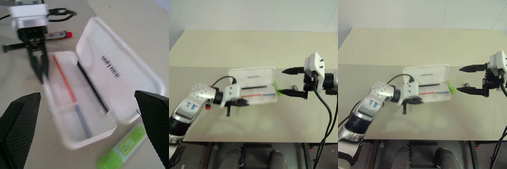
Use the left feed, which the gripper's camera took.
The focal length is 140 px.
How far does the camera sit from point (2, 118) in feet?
0.20

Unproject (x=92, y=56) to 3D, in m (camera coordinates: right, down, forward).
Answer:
(0.015, -0.057, 0.283)

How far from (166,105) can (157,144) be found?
2.2cm

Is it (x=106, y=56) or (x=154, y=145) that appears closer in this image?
(x=154, y=145)

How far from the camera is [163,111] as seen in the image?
0.07m

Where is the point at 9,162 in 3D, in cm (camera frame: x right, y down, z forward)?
(-3.1, 3.3, 5.6)

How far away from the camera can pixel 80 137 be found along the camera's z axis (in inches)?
9.06

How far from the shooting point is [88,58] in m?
0.29

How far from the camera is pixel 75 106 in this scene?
0.27 meters

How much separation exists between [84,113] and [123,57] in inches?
4.69

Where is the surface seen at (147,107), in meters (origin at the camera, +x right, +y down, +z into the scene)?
(0.039, 0.015, 0.088)

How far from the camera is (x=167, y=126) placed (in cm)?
6.9

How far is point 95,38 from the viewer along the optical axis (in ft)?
0.87

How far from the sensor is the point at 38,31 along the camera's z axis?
237mm

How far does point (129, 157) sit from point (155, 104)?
18.8 centimetres

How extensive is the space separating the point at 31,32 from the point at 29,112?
0.20 meters

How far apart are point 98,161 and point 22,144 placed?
18.2cm

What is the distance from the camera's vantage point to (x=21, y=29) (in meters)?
0.22

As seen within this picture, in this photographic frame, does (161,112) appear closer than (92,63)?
Yes

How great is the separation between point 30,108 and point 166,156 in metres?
0.07

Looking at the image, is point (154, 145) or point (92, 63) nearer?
point (154, 145)
